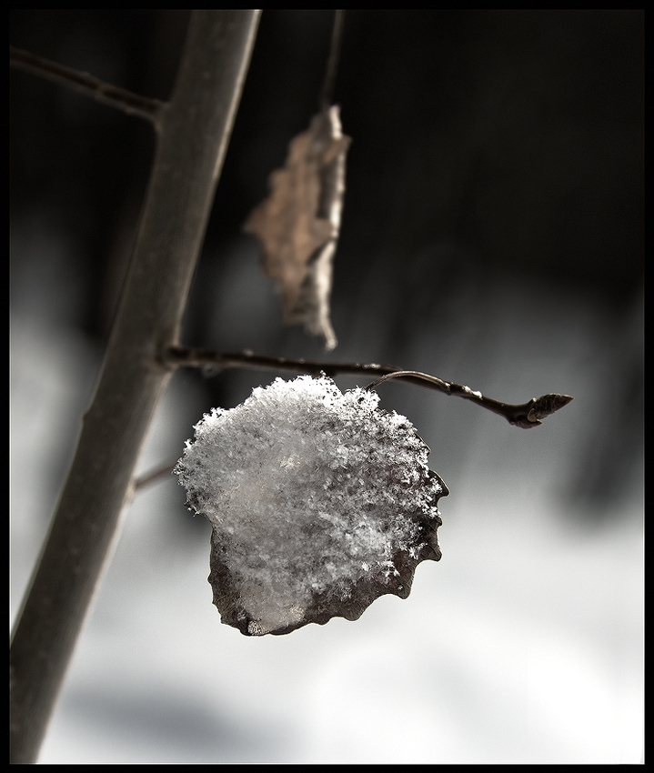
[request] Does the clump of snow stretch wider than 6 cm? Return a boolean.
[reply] false
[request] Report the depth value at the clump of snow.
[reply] roughly 16.9 cm
